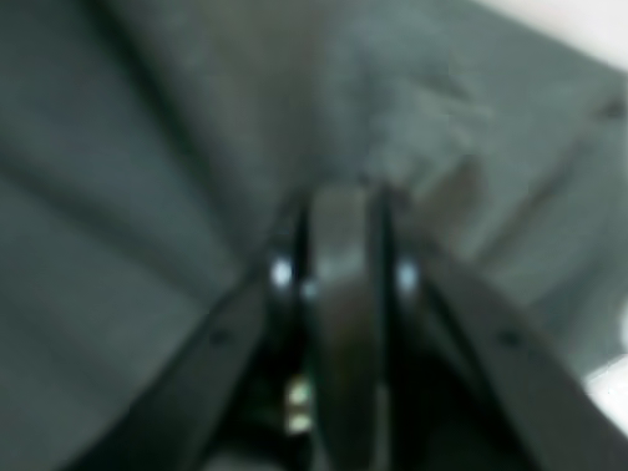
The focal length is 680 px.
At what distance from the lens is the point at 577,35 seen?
18.5cm

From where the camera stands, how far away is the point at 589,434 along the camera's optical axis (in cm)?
6.4

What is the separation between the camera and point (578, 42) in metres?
0.185

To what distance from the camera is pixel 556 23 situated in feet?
0.602

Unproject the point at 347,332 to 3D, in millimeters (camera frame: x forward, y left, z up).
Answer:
(92, -5, -13)

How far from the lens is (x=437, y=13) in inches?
6.83

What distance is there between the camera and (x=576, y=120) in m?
0.183

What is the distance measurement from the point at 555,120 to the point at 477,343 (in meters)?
0.119

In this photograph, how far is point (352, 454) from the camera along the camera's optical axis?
0.096 meters

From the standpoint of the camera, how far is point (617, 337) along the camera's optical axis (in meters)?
0.198

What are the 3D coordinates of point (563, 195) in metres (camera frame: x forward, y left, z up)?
(0.183, -0.068, 0.011)

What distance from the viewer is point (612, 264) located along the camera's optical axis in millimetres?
189

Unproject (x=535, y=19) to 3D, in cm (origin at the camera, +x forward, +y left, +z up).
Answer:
(18.2, -5.9, 5.7)
